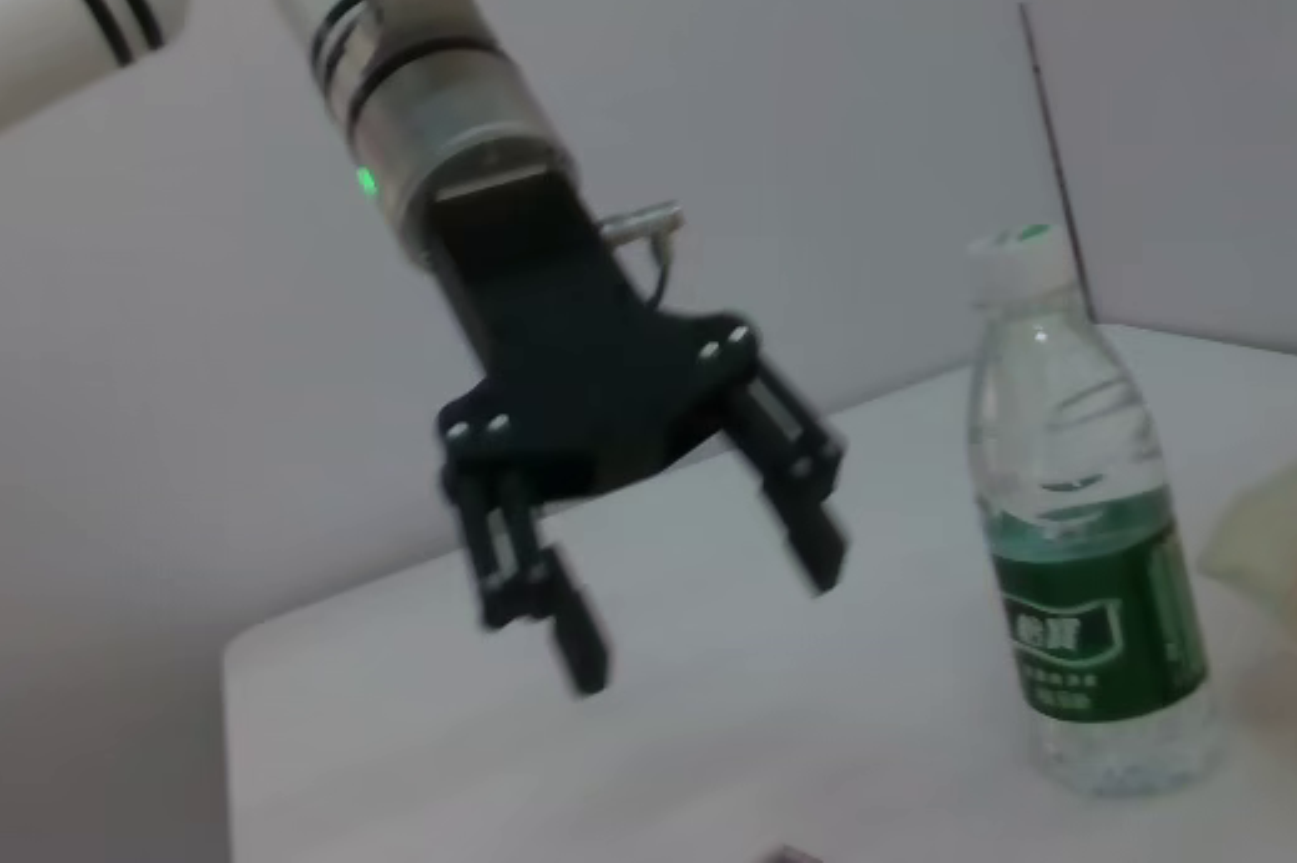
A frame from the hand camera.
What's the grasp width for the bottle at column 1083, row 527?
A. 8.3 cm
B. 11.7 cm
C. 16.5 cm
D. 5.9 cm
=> D
